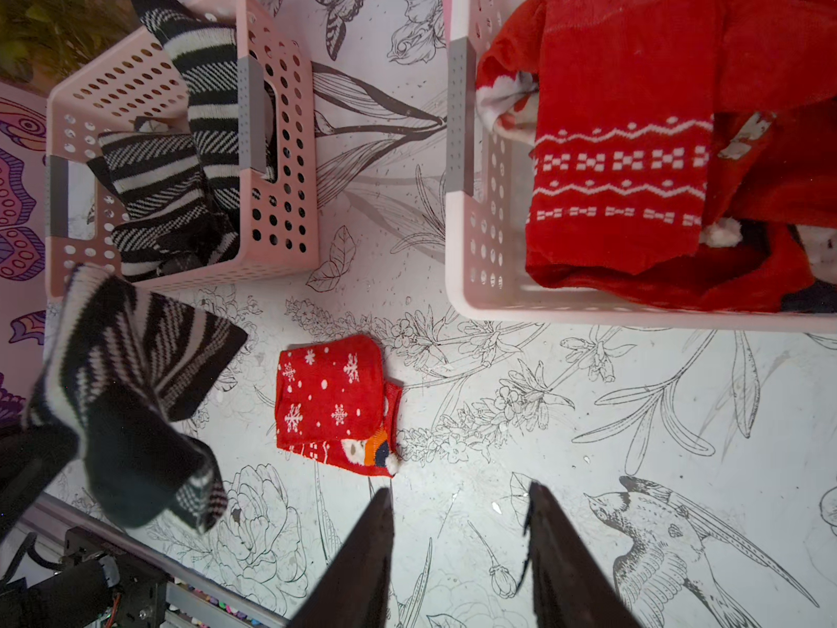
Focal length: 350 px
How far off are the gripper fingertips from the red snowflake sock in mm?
232
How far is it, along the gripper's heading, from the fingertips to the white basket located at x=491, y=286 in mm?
144
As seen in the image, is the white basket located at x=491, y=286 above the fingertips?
yes
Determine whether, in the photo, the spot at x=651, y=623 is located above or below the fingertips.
below
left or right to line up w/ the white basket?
right
